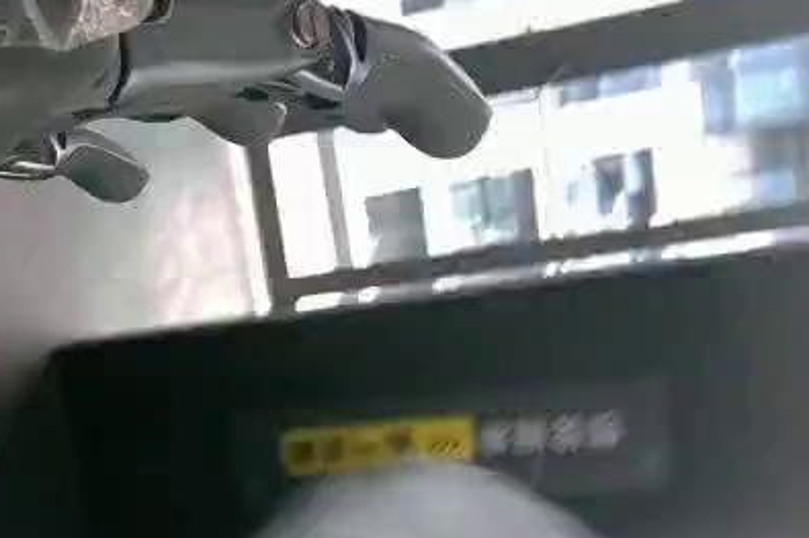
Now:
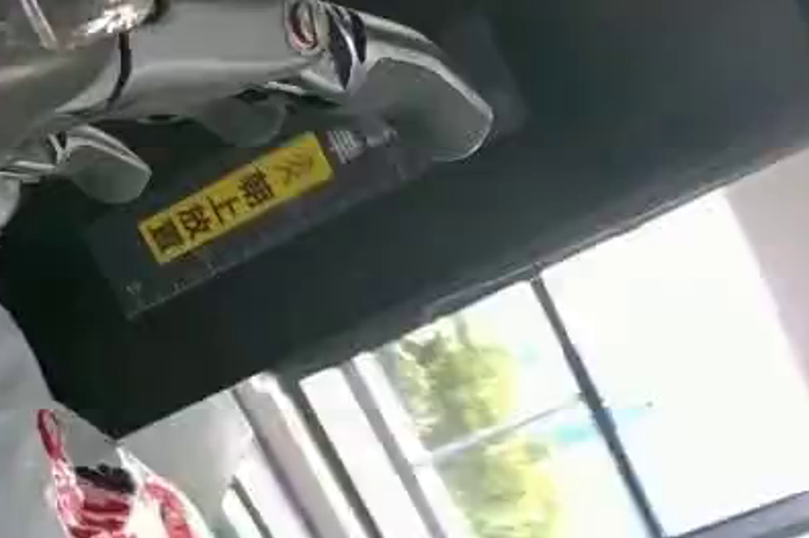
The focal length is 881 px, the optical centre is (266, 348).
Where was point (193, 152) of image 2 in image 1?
[354, 392]
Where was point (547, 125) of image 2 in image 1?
[684, 498]
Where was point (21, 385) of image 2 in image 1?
out of view
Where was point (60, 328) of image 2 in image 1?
[175, 490]
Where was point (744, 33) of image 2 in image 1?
out of view
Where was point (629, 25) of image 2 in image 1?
[791, 443]
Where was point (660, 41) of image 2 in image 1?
out of view
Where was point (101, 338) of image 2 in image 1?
[209, 513]
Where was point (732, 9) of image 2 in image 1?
out of view
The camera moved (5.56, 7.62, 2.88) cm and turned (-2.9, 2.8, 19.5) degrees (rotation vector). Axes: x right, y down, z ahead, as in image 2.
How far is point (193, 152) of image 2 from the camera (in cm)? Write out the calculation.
Same point in image 1: (354, 392)
Lens distortion: small
Without the rotation = (354, 392) rotated by (2.9, -2.8, -19.5) degrees = (314, 324)
Parallax in y = 324 - 152 = 172 px
Pixels from centre = 324 - 348 = -24 px
Depth = (focal length * move down - pixels from centre * move ahead) / parallax = (881 * 7.62 - (-24) * 2.88) / 172 = (6713.22 - (-69.12)) / 172 = 6782.34 / 172 = 39.4 cm
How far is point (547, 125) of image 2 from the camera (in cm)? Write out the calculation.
Same point in image 1: (684, 498)
Lens distortion: small
Without the rotation = (684, 498) rotated by (2.9, -2.8, -19.5) degrees = (650, 314)
Parallax in y = 314 - 125 = 189 px
Pixels from centre = 314 - 348 = -34 px
Depth = (focal length * move down - pixels from centre * move ahead) / parallax = (881 * 7.62 - (-34) * 2.88) / 189 = (6713.22 - (-97.92)) / 189 = 6811.14 / 189 = 36.0 cm
